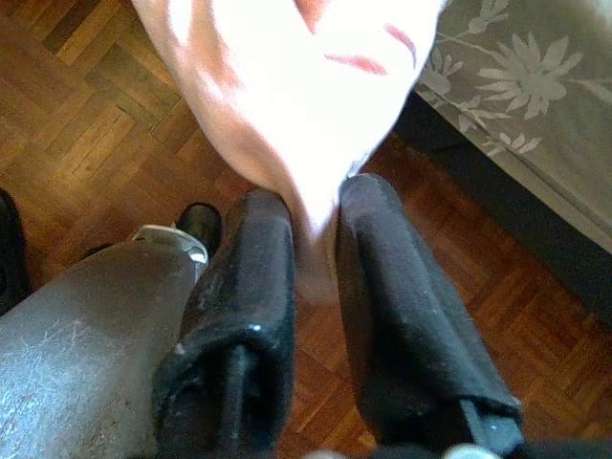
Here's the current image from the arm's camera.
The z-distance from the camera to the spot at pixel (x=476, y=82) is 17.1 inches.
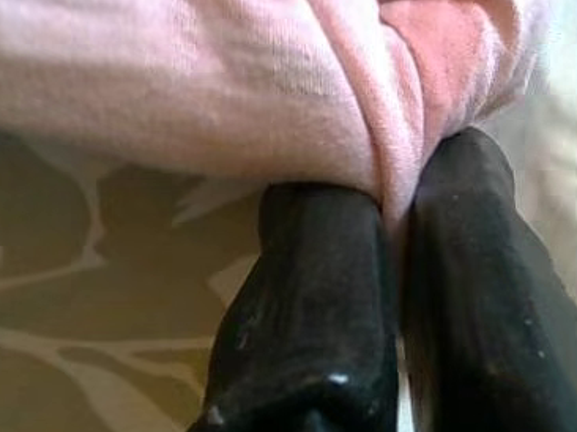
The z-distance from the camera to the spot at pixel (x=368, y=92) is 2.7 inches.
